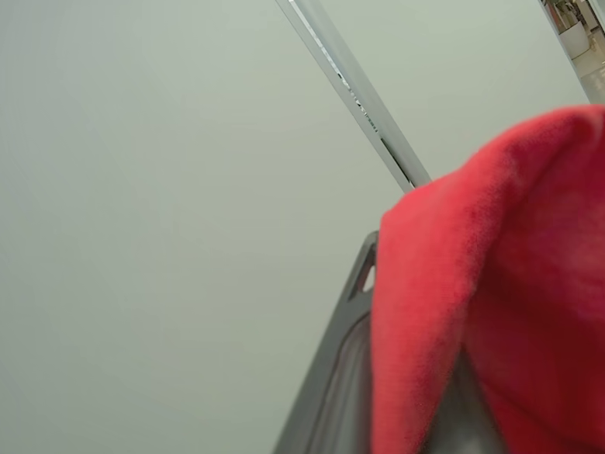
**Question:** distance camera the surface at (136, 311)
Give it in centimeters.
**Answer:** The camera is 48.2 cm from the surface at (136, 311).

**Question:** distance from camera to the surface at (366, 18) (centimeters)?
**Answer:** Approximately 75.3 cm.

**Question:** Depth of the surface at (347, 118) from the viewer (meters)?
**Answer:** Depth: 0.689 m.

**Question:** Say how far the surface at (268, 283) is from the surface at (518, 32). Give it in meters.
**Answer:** Estimated: 1.072 m.

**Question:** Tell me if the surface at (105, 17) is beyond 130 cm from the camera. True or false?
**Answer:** false

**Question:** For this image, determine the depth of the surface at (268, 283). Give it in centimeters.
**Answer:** That's 56.2 cm.

